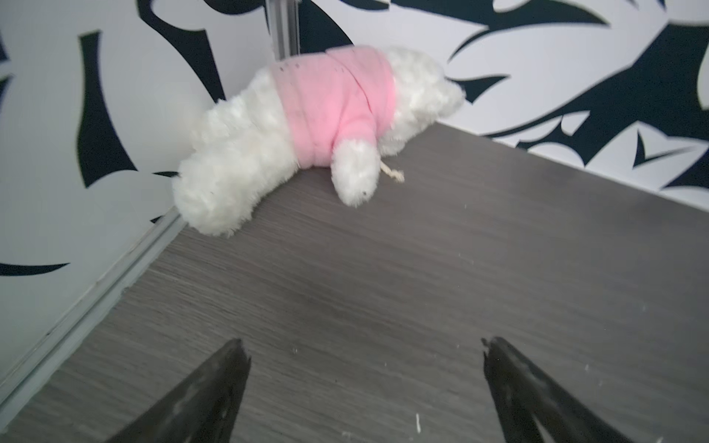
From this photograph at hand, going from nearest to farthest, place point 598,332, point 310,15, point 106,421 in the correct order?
point 106,421, point 598,332, point 310,15

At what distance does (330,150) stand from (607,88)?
1.358ft

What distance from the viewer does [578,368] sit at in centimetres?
21.5

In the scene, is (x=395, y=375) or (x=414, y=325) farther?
(x=414, y=325)

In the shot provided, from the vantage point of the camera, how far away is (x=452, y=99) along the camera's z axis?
0.26 metres

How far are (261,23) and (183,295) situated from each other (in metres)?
0.37

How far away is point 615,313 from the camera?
0.25 meters

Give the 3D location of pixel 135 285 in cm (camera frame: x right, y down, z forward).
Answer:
(-18.5, 5.6, 20.3)

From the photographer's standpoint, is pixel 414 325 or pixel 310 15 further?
pixel 310 15

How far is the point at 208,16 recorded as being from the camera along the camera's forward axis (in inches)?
11.24

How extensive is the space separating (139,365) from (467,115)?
48.8 cm

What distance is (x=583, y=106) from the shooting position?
375 millimetres

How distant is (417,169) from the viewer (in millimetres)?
344

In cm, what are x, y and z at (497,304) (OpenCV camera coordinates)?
(13.1, 8.2, 24.0)

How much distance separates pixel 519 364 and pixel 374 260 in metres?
0.17

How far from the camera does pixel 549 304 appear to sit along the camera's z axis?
0.25 meters

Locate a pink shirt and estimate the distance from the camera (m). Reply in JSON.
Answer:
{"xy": [307, 127], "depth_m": 0.234}

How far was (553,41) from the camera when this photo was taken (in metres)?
0.34
